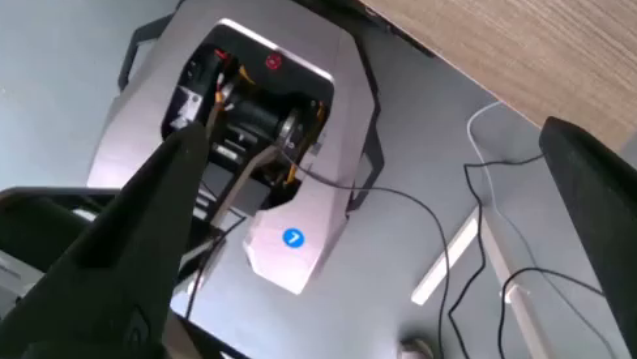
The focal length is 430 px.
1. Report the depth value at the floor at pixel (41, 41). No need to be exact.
about 113 centimetres
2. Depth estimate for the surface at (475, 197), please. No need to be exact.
about 107 centimetres
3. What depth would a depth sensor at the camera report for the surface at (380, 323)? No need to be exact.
about 126 centimetres
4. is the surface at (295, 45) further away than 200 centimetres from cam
no
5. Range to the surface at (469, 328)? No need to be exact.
about 121 centimetres
